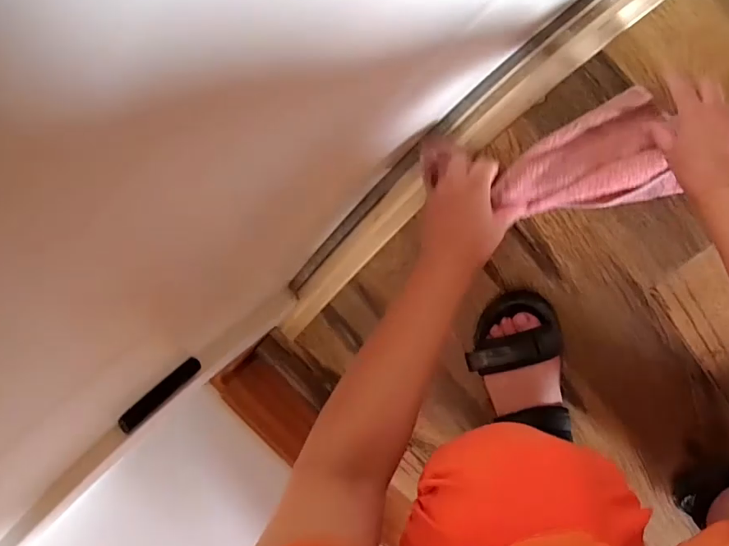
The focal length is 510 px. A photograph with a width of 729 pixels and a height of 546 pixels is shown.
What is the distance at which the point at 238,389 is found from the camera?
0.660m

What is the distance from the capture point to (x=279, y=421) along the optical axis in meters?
0.668

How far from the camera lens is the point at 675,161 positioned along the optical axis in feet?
1.115

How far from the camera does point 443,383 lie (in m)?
0.597

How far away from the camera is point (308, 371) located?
687 mm

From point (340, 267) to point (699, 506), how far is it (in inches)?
22.41

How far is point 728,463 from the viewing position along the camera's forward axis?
473 millimetres

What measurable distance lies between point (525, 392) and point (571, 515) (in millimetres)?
327

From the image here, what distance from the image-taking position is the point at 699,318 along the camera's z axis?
449mm

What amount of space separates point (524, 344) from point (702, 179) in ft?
0.837

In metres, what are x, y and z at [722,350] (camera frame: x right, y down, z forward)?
(0.386, 0.075, 0.444)

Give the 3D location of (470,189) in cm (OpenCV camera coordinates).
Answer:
(8.9, -7.4, 42.7)

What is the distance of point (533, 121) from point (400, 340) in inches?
10.16

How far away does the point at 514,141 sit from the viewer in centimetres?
47.8

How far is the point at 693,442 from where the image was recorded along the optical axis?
1.609 feet

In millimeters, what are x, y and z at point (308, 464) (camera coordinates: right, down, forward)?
(-42, 129, 330)
